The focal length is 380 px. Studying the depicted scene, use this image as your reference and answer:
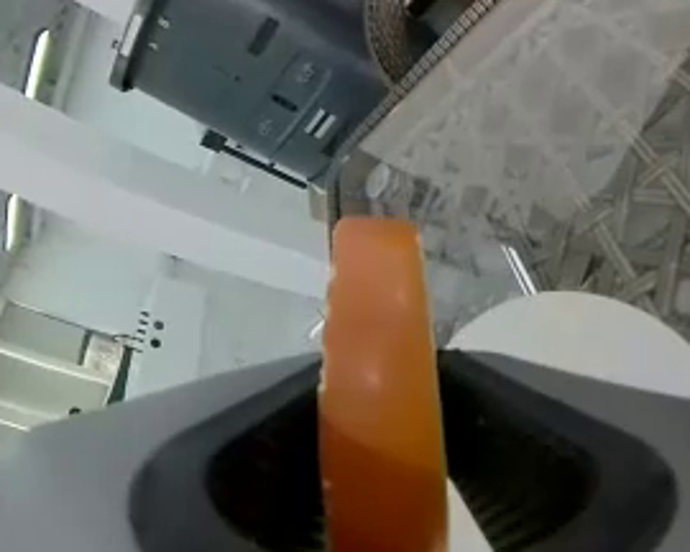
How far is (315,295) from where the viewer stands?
1.681 meters

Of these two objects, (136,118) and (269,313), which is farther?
(136,118)

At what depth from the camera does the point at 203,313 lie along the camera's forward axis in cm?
433.9

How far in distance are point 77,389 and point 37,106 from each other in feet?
19.144

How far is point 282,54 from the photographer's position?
92.6cm

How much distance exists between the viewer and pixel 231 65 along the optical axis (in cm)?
94.1

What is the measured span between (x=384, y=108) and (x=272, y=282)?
1.299 metres

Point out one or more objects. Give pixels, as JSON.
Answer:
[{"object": "bread", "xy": [379, 438]}, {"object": "plate", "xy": [596, 346]}]

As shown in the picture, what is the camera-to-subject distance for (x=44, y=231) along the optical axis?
5.650 meters

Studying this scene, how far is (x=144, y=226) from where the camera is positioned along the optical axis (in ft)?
4.090

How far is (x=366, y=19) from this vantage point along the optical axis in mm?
586

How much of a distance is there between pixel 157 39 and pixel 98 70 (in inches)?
169.36

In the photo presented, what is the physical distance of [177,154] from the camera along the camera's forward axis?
4.938 m

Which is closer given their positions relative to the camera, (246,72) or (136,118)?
(246,72)

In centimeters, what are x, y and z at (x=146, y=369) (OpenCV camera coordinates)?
(-189.3, 95.9, 369.2)

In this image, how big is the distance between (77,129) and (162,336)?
125.80 inches

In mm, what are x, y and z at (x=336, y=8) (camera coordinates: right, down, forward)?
(-41, -770, 950)

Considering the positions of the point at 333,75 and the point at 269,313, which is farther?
the point at 269,313
